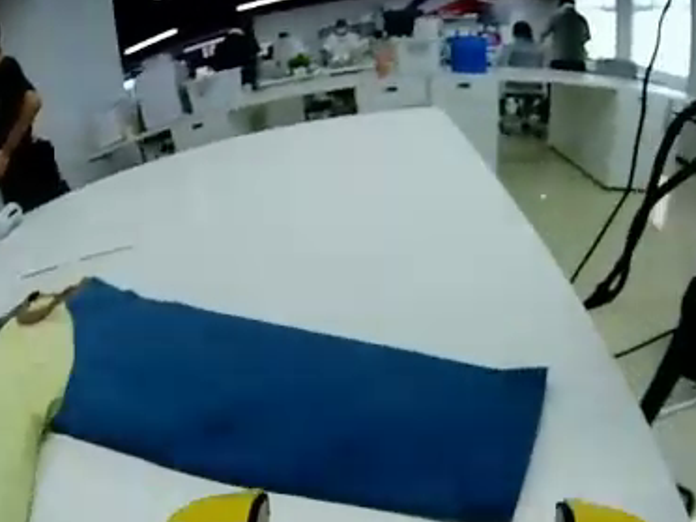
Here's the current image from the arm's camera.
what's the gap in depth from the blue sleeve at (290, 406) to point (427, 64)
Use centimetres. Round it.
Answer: 185
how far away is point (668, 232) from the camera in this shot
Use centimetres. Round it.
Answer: 165
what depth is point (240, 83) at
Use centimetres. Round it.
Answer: 235
